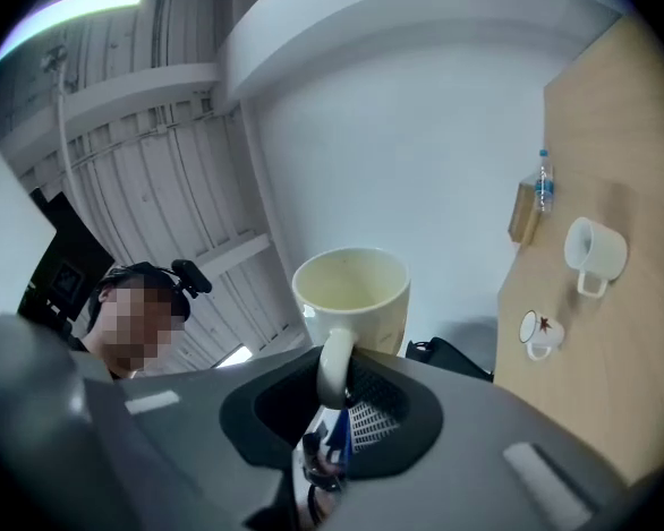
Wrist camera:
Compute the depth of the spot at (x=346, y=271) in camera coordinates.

Somewhere near 0.133 m.

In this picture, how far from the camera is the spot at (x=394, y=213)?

0.898 m from the camera.

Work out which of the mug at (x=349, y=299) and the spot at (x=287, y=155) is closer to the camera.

The mug at (x=349, y=299) is nearer.

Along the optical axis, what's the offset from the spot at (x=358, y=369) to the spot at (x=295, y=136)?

Around 0.941 m deeper.

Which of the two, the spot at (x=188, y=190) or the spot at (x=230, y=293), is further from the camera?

The more distant is the spot at (x=230, y=293).

